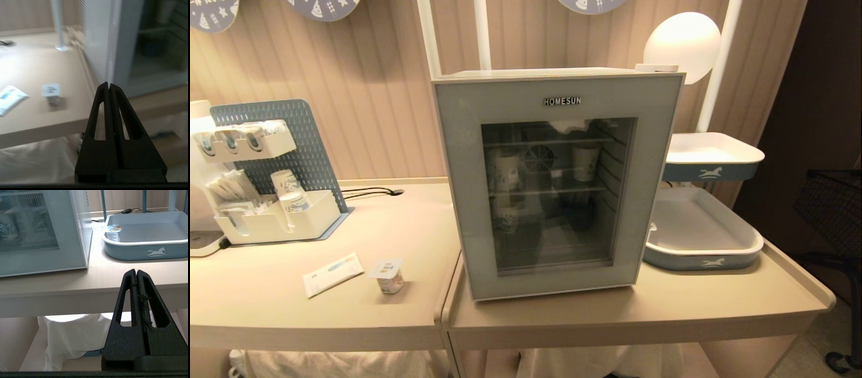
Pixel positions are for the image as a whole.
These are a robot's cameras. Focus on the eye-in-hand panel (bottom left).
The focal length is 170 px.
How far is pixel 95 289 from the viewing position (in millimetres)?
443

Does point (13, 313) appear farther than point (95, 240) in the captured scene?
No

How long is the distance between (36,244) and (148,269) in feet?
1.02

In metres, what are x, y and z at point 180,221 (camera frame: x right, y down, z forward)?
(0.390, -0.286, 0.710)

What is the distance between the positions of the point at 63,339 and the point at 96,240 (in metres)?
0.44

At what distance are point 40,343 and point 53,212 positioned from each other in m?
0.73

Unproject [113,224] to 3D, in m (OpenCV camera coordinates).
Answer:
(0.093, -0.274, 0.780)

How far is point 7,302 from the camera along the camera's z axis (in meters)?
0.51

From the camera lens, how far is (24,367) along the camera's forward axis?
2.817 feet

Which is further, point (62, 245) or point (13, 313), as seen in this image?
point (13, 313)

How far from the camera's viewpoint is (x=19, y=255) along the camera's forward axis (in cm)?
49.6

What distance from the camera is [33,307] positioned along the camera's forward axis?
0.51 meters

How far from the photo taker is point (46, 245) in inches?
18.63

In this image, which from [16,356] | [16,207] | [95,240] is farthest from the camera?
[16,356]

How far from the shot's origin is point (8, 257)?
1.643 ft

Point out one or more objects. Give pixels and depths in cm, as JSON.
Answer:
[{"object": "blue tray", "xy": [153, 251], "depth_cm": 49.6}]

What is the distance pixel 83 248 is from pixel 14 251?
0.18 m

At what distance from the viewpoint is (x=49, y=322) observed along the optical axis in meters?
0.74
